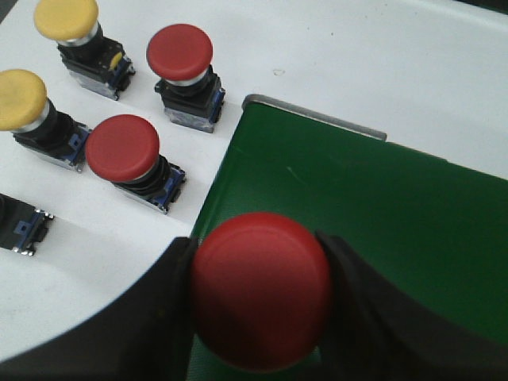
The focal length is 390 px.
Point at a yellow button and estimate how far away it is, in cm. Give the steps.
Position in the image: (62, 20)
Opposite edges: (34, 20), (96, 20)
Size in the image = 96 − 34 = 62 px
Real size ≈ 3.6 cm
Distance from the camera = focal length × real size ÷ size in the image = 390 × 3.6 ÷ 62 = 22.6 cm
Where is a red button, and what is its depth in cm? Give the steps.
Position in the image: (122, 144)
Opposite edges: (86, 148), (159, 148)
Size in the image = 159 − 86 = 73 px
Real size ≈ 3.8 cm
Distance from the camera = focal length × real size ÷ size in the image = 390 × 3.8 ÷ 73 = 20.3 cm
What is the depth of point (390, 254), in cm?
18.9
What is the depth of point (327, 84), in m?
0.303
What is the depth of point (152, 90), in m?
0.302
